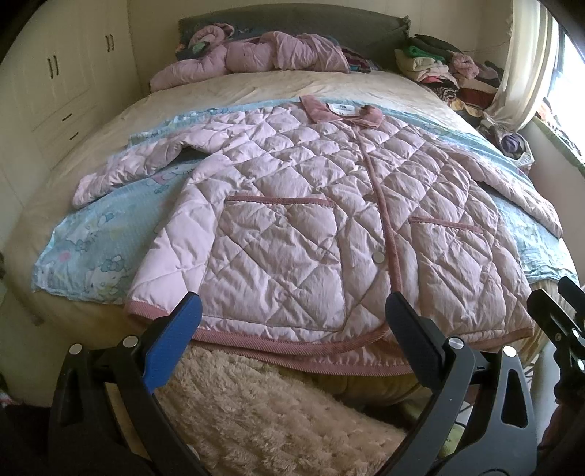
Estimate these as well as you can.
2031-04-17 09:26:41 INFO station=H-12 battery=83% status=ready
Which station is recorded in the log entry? Station H-12
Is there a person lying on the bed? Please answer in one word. No
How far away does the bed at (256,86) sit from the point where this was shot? 34.9 inches.
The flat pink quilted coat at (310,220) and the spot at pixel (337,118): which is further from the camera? The spot at pixel (337,118).
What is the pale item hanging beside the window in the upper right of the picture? It is a curtain.
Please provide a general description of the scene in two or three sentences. The photo shows a bedroom in which a pink quilted coat is spread out on a bed over a light blue patterned cloth. A bundled pink item lies near the headboard, with pale cupboards on the left and a pile of folded fabrics beside a curtained window on the right. Black gripper parts are visible along the lower edge of the picture.
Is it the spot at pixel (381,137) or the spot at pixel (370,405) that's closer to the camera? The spot at pixel (370,405).
